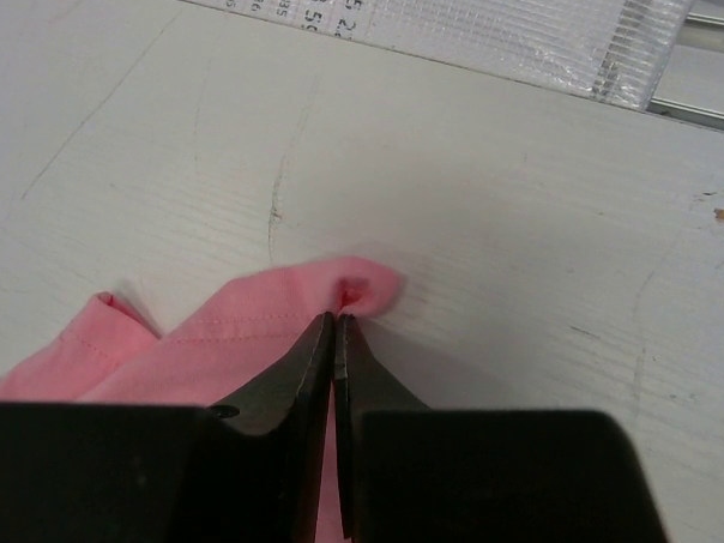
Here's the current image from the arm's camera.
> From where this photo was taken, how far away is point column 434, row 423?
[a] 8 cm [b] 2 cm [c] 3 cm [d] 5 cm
c
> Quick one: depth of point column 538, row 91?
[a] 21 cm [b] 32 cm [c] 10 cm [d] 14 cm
d
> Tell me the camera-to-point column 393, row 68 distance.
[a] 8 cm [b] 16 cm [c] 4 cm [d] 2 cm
b
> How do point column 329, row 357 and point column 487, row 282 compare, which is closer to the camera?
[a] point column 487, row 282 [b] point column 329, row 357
b
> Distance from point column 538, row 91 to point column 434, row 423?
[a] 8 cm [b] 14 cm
b
